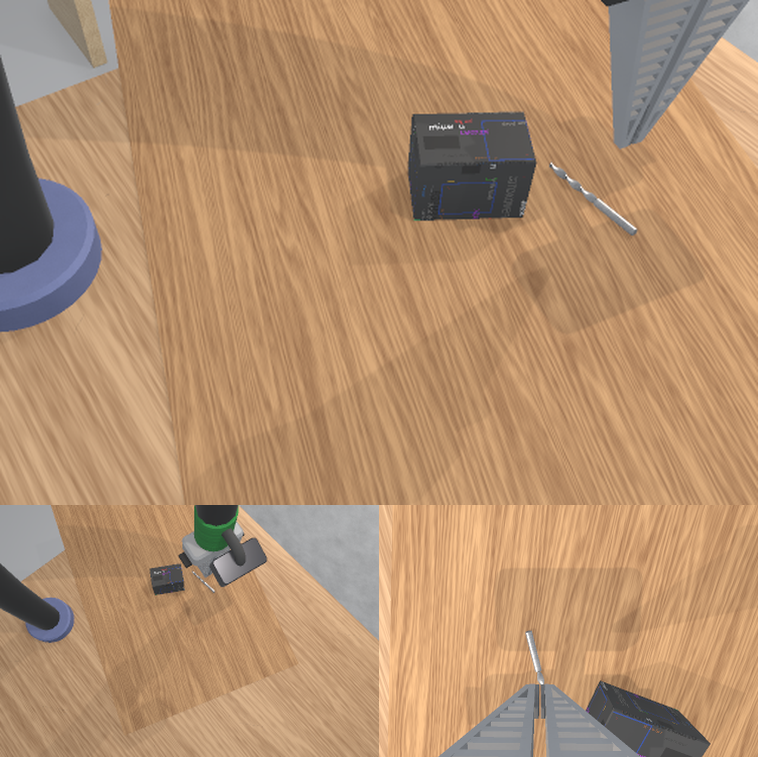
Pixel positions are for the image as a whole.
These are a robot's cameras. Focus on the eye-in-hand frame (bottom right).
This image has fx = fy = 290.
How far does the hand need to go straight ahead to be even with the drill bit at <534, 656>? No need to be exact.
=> 2 inches ahead.
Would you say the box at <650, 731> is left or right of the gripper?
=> Right for the box at <650, 731>.
